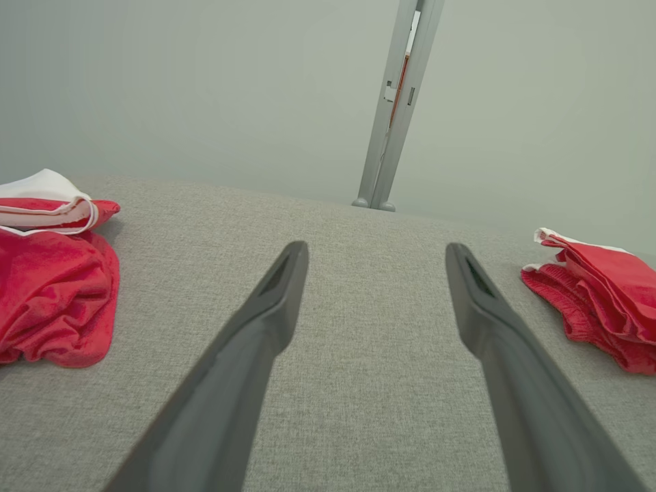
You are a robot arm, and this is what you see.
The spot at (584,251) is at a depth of 0.301 meters.
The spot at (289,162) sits 0.731 meters from the camera.
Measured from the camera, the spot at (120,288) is 0.262 meters away.
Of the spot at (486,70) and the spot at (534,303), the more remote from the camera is the spot at (486,70).
